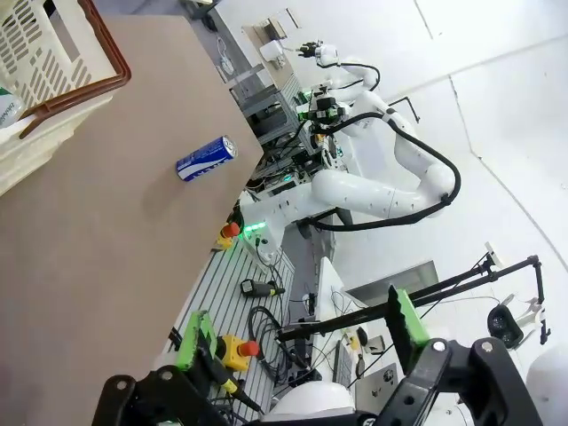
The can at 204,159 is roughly 51 mm across.
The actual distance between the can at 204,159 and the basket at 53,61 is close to 380 mm.
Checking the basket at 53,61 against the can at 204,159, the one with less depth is the basket.
